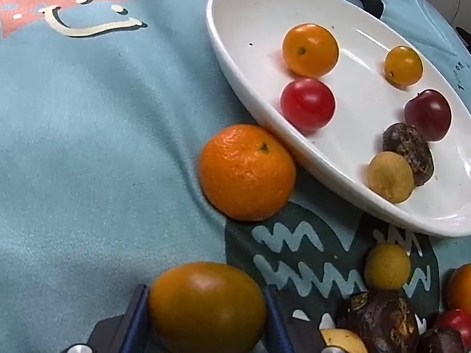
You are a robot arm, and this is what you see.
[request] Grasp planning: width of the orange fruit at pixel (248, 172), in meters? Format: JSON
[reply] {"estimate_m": 0.043}
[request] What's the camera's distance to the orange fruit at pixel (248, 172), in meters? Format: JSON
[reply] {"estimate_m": 0.132}
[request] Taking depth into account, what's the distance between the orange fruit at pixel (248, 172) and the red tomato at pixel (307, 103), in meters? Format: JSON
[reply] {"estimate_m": 0.058}
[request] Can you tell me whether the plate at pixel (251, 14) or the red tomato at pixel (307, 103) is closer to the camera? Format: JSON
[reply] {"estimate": "red tomato"}
